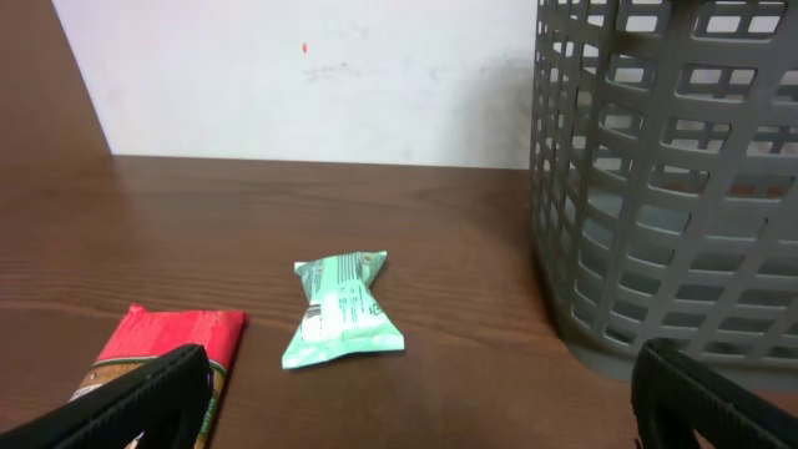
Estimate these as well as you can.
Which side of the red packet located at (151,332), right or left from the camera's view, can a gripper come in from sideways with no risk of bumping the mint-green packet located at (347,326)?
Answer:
left
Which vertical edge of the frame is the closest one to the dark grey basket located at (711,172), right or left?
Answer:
right
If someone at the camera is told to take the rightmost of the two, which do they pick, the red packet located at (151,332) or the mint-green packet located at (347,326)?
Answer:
the mint-green packet
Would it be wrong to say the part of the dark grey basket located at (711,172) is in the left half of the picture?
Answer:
yes
